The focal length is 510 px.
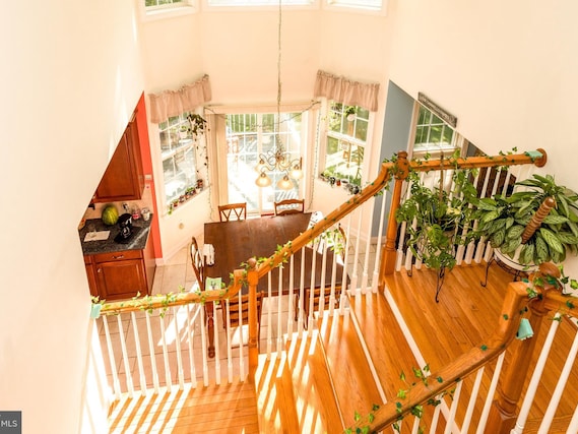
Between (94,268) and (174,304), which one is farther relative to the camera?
(94,268)

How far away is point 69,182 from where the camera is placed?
2.91 metres

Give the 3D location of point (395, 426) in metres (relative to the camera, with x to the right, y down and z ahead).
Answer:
(0.49, 0.96, 2.34)

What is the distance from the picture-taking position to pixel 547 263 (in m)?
2.17

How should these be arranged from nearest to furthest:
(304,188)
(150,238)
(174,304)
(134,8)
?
(174,304), (134,8), (150,238), (304,188)

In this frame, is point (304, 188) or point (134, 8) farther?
point (304, 188)

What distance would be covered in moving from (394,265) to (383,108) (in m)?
3.48

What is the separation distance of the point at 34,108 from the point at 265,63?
5.19 meters

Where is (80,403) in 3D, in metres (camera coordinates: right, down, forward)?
(-1.28, 1.14, 3.09)

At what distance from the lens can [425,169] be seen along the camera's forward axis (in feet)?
11.8

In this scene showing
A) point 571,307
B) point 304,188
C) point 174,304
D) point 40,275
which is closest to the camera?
point 571,307

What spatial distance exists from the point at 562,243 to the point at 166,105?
4917mm

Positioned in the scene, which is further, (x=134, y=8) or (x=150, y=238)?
(x=150, y=238)

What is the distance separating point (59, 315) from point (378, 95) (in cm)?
533

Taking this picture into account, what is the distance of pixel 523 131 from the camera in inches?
153

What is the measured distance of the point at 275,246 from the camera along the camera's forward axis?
6260 mm

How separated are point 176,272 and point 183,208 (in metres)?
0.98

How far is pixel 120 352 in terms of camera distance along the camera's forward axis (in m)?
5.74

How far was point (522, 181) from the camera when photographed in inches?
138

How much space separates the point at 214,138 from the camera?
7.70 metres

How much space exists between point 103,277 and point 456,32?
4.82m

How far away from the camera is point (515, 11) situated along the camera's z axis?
394cm

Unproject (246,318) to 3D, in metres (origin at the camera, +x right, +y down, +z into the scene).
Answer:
(-0.48, 1.14, 5.69)
